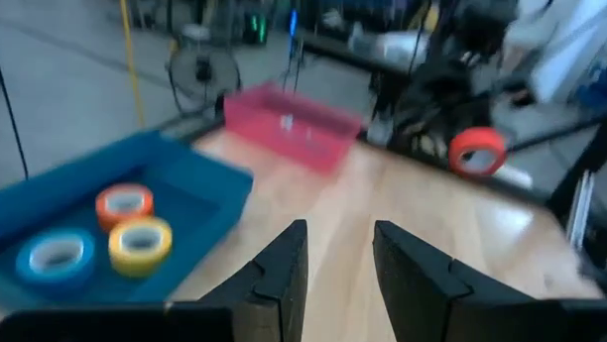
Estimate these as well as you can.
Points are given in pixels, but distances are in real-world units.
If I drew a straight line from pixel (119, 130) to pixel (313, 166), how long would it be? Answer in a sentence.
Pixel (119, 130) and pixel (313, 166) sit about 206.7 centimetres from each other.
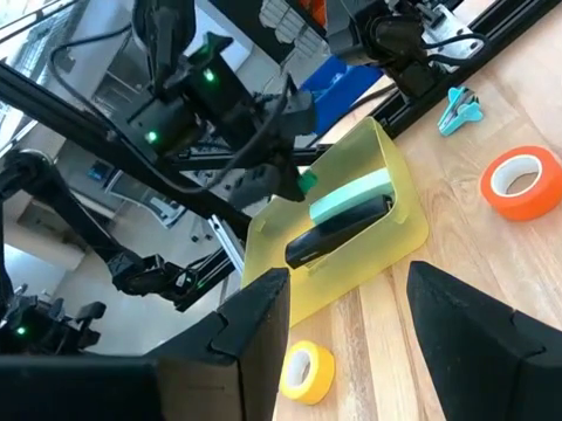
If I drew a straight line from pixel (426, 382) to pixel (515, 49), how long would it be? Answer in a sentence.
Pixel (426, 382) and pixel (515, 49) sit about 38.4 centimetres from each other.
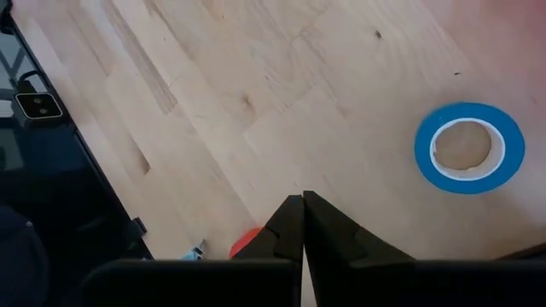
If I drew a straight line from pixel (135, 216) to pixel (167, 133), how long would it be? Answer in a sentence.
Pixel (135, 216) and pixel (167, 133) sit about 14.2 centimetres from each other.
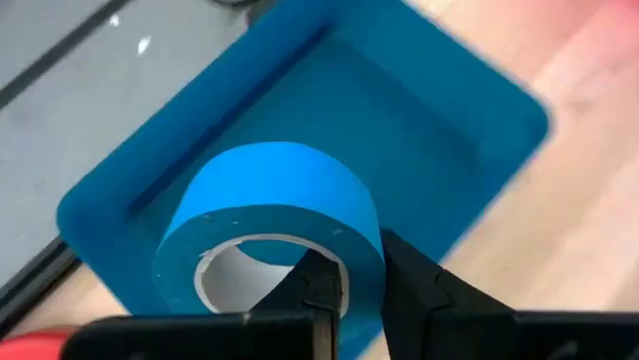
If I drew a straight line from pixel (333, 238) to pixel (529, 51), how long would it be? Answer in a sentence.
Pixel (333, 238) and pixel (529, 51) sit about 29.0 centimetres from each other.
